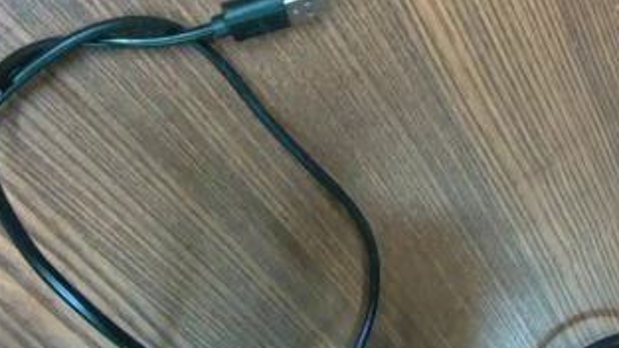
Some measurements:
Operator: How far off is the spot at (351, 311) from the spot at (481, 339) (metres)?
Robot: 0.063 m
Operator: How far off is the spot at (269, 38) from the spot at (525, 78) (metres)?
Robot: 0.092 m
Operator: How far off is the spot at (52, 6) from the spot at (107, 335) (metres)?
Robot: 0.100 m
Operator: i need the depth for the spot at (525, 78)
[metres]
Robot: 0.225 m
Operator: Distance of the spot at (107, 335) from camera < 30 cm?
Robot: yes
